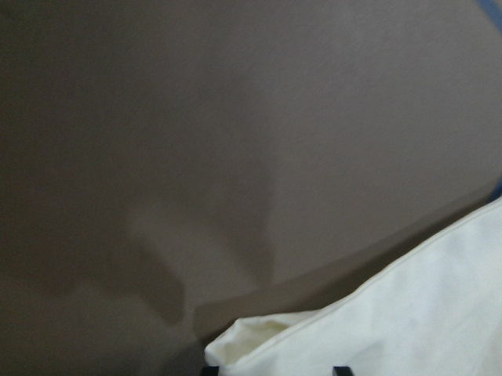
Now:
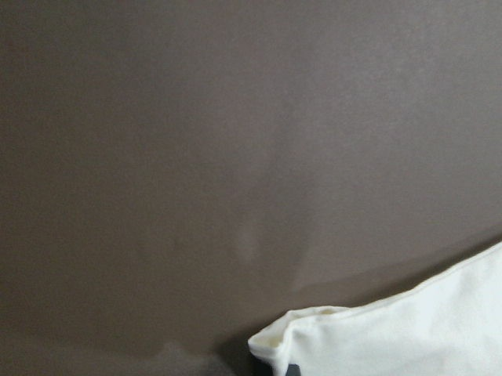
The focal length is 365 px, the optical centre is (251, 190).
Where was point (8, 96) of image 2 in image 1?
out of view
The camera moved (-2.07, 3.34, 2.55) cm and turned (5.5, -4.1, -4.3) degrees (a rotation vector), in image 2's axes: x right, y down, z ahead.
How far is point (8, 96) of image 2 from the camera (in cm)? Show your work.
Match in image 1: out of view, so can't triangulate
Depth ≈ 13.1 cm
